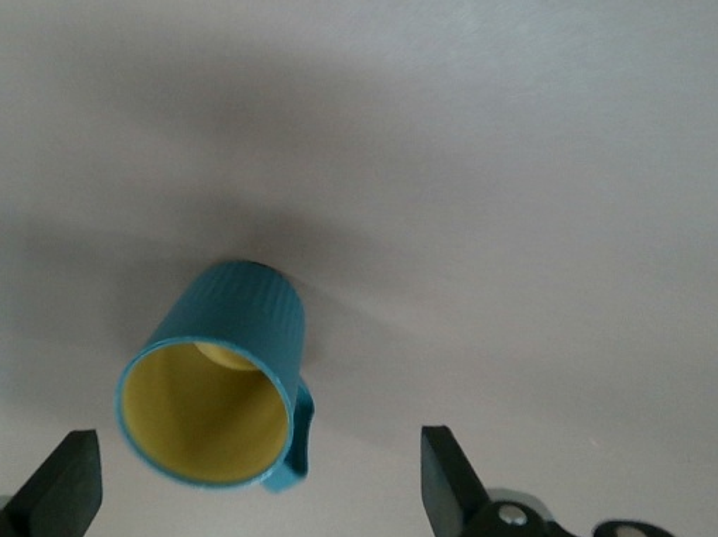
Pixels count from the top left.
Distance the end effector must still advance to come level with the cup? (Unit: centimetres) 13.2
Which direction, left or right, aligns the end effector with the cup? left
